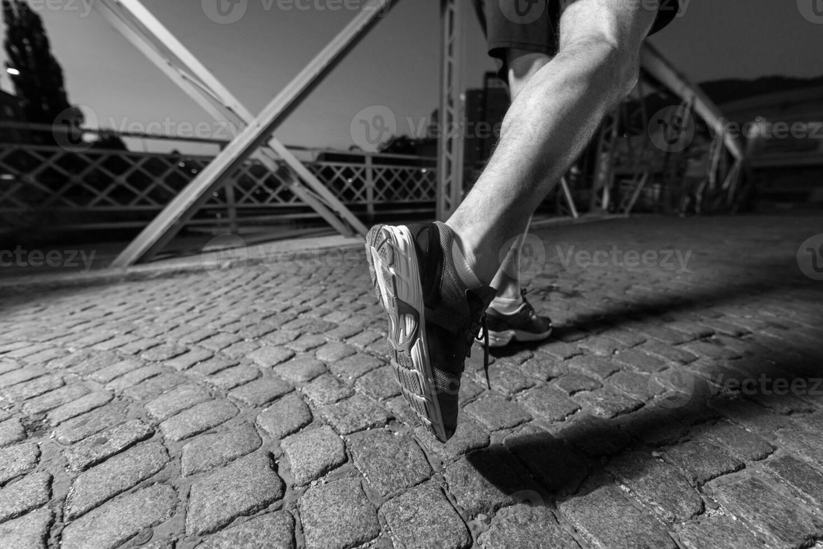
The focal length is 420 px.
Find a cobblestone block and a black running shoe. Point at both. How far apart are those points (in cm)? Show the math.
Cobblestone block: pixel (114, 477), depth ≈ 54.3 cm
Black running shoe: pixel (426, 316), depth ≈ 51.3 cm
Offset in the image plane ≈ 45.1 cm
Depth offset = 54.3 − 51.3 = 3.0 cm
Distance = √(offset in the image plane² + depth offset²) = √(45.1² + 3.0²) = 45.2 cm
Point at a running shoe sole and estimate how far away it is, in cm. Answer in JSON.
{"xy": [404, 320], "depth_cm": 50.9}
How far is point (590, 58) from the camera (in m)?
0.52
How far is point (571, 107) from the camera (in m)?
0.52
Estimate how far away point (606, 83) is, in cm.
53.2
